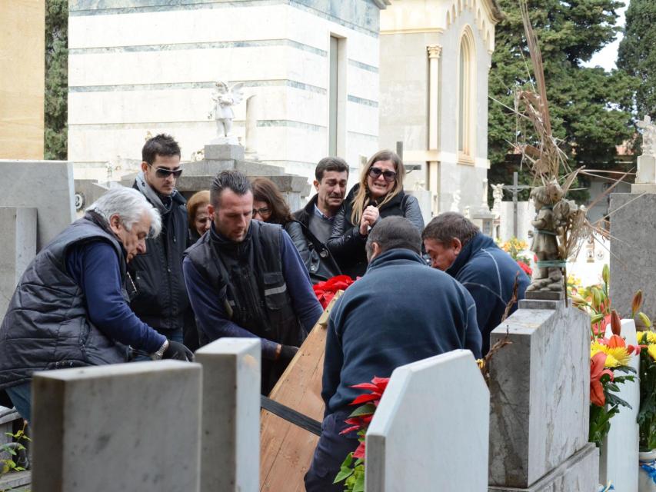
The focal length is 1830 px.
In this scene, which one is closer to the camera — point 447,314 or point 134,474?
point 134,474

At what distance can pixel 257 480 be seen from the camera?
4239mm

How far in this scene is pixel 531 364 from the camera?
7.85m

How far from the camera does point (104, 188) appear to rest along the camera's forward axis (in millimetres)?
22271

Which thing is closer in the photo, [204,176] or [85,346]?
[85,346]

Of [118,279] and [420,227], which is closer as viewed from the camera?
[118,279]

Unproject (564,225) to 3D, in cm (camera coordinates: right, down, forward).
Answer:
(116, -10, 898)

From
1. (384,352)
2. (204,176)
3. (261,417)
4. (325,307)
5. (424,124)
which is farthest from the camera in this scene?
(424,124)

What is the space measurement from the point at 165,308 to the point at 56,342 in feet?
7.83

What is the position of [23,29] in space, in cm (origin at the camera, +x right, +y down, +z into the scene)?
(-232, -165, 1394)

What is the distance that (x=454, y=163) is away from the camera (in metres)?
56.3

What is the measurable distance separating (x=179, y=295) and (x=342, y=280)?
916 mm

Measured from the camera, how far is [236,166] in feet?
75.8

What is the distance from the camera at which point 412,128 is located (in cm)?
5426

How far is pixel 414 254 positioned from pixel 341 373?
586 millimetres

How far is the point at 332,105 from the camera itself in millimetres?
31964

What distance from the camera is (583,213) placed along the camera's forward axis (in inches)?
355

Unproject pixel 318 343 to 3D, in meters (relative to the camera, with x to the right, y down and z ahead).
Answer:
(-0.04, 0.46, 8.69)

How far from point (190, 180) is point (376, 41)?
42.4 ft

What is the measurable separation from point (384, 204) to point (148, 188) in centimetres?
155

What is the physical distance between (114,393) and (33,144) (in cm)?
1102

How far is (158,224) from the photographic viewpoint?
8.38m

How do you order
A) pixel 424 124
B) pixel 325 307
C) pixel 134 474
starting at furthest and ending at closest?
pixel 424 124 > pixel 325 307 > pixel 134 474
